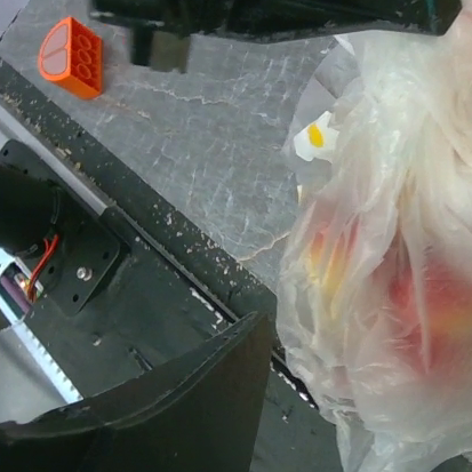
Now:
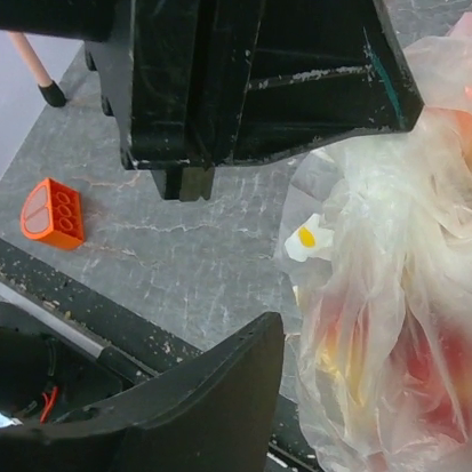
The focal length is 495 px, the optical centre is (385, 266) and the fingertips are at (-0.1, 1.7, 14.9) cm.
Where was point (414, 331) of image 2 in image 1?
[402, 255]
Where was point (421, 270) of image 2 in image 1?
[420, 192]
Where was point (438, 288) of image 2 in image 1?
[434, 216]
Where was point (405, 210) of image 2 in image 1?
[417, 124]
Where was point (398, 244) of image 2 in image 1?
[402, 159]
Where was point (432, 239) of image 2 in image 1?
[440, 161]
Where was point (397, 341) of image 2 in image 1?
[382, 260]
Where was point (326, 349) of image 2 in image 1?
[310, 254]
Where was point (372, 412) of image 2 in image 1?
[341, 325]
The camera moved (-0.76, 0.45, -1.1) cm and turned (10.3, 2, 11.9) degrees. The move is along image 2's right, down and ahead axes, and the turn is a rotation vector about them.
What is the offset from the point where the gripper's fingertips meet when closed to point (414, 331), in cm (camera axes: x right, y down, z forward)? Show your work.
In image 1: (402, 255)
Lens distortion: small
With the camera's turn undone = (402, 255) rotated by (-10.3, -2, -11.9) degrees = (392, 342)
Parallax in x = 392 - 414 = -22 px
Pixels from centre = 392 - 385 = 7 px
Depth = (focal length * move right - pixels from centre * move ahead) / parallax = (495 * (-0.76) - 7 * (-1.1)) / (-22) = (-376.2 - (-7.7)) / (-22) = -368.5 / (-22) = 16.8 cm
Right of the camera = (x - centre x) * depth / focal length = (414 - 385) * 16.8 / 495 = 1.0 cm
Down from the camera = (y - centre y) * depth / focal length = (331 - 266) * 16.8 / 495 = 2.2 cm
From the fingertips = (right, down, depth) - fingertips = (1.0, 2.2, 16.8) - (-0.1, 1.7, 14.9) = (1.1, 0.5, 1.9) cm
Would the fingertips close on that exact spot? maybe
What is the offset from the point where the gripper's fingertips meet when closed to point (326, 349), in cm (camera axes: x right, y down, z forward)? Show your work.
In image 1: (310, 254)
Lens distortion: small
With the camera's turn undone = (310, 254) rotated by (-10.3, -2, -11.9) degrees = (300, 361)
Parallax in x = 300 - 326 = -26 px
Pixels from centre = 300 - 385 = -85 px
Depth = (focal length * move right - pixels from centre * move ahead) / parallax = (495 * (-0.76) - (-85) * (-1.1)) / (-26) = (-376.2 - 93.5) / (-26) = -469.7 / (-26) = 18.1 cm
Right of the camera = (x - centre x) * depth / focal length = (326 - 385) * 18.1 / 495 = -2.2 cm
Down from the camera = (y - centre y) * depth / focal length = (349 - 266) * 18.1 / 495 = 3.0 cm
From the fingertips = (right, down, depth) - fingertips = (-2.2, 3.0, 18.1) - (-0.1, 1.7, 14.9) = (-2.1, 1.3, 3.2) cm
Would the fingertips close on that exact spot? no
